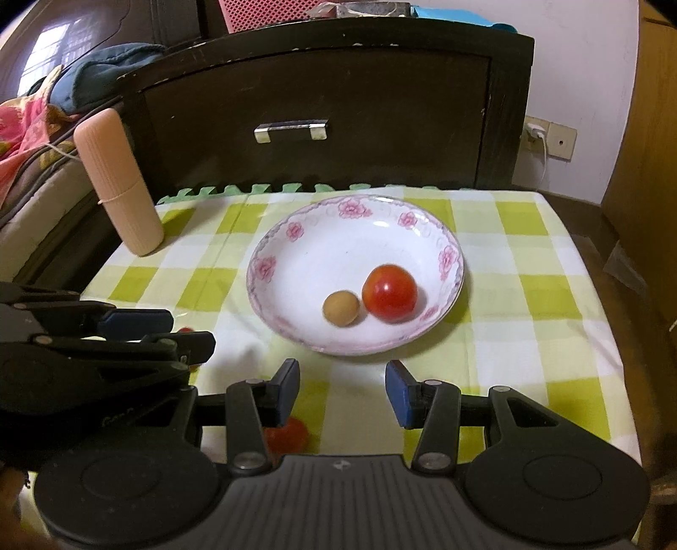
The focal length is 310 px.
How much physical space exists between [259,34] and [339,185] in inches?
8.92

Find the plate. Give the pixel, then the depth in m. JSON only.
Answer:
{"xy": [313, 250], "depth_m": 0.311}

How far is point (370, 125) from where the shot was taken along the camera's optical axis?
331mm

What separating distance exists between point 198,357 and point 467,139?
350 mm

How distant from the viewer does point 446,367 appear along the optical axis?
0.226 meters

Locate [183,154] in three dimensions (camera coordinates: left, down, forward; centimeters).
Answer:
(23.6, -20.9, 39.8)

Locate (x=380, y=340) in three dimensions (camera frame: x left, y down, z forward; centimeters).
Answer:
(-3.0, 3.5, 23.4)

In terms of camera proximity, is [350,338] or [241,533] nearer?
[241,533]

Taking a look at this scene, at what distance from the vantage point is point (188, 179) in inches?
17.04

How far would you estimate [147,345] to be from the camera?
114 mm

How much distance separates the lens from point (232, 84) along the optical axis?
31.1 cm

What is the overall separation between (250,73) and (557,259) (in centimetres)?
40.5

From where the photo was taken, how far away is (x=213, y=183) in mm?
432

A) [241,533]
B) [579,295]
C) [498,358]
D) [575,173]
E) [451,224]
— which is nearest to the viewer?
[241,533]

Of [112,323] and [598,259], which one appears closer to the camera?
[112,323]

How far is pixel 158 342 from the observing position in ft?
0.419

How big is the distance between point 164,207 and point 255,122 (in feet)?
0.641

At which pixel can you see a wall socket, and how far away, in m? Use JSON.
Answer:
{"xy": [551, 135], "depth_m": 0.582}

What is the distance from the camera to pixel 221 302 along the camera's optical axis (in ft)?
0.953
